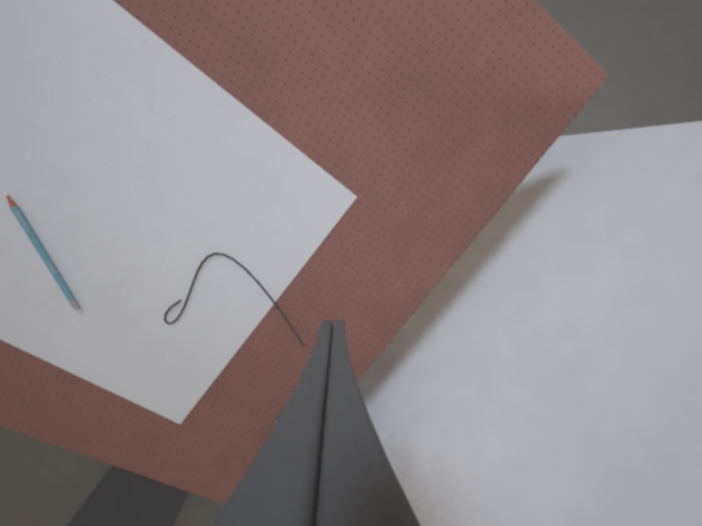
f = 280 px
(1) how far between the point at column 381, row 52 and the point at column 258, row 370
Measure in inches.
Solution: Approximately 16.1 in
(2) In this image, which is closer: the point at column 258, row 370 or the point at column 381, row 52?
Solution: The point at column 381, row 52
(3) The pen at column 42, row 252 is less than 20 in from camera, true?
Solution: Yes
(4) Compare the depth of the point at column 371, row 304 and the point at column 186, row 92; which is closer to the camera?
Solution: The point at column 186, row 92
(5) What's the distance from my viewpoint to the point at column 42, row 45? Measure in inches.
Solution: Approximately 10.2 in
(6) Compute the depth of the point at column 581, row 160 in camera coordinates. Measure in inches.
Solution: Approximately 15.3 in
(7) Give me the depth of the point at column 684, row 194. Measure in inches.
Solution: Approximately 10.1 in
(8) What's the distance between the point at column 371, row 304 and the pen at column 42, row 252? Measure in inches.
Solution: Approximately 15.2 in
